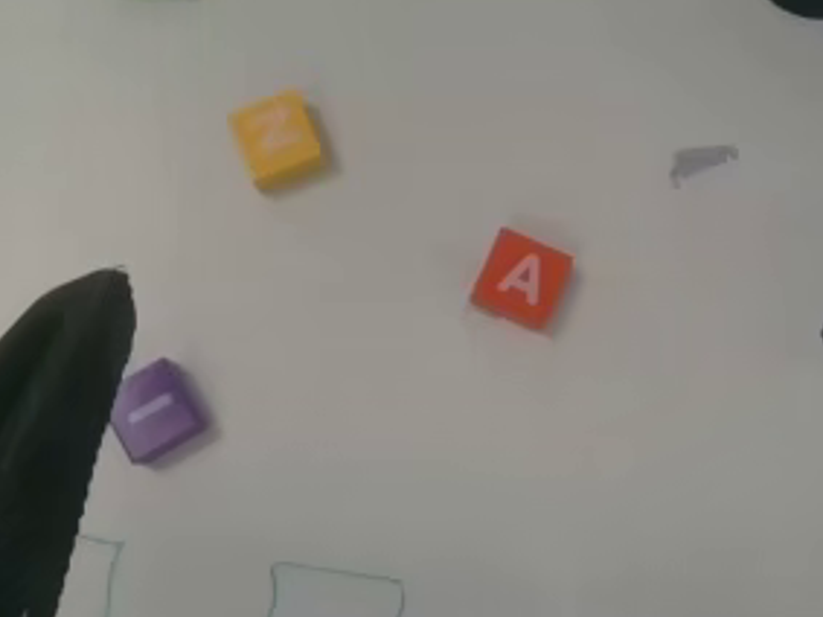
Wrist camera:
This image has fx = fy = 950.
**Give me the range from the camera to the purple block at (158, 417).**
About 0.351 m.

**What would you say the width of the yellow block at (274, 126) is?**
About 0.028 m.

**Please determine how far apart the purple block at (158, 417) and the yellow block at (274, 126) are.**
About 0.120 m.

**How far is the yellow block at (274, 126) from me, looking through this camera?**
About 0.366 m.

